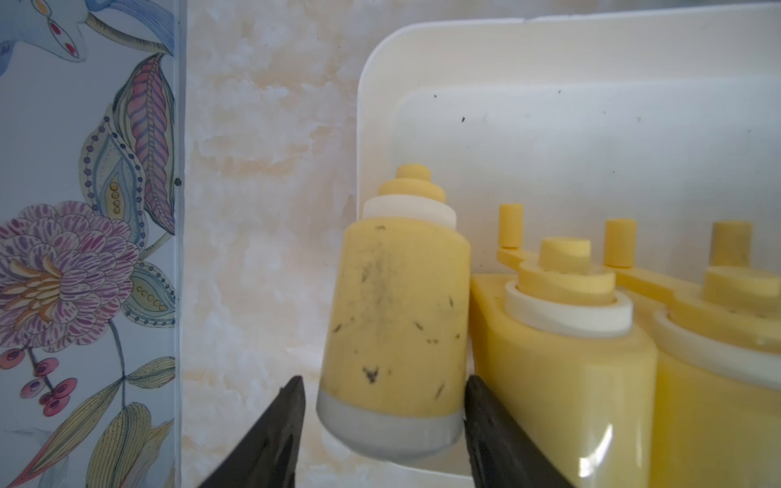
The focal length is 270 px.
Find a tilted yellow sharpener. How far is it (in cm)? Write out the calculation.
Position in the image: (398, 313)
Opposite edges: (332, 309), (468, 315)
Apparent size = sqrt((468 - 332)^2 + (315 - 309)^2) = 136 px
Actual size: about 4.4 cm
Depth = focal length * actual size / apparent size = 270 * 4.4 / 136 = 8.7 cm
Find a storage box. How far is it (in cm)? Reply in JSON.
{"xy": [550, 126], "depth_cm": 14.2}
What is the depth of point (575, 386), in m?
0.071
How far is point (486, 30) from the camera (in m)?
0.111
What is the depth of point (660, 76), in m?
0.130
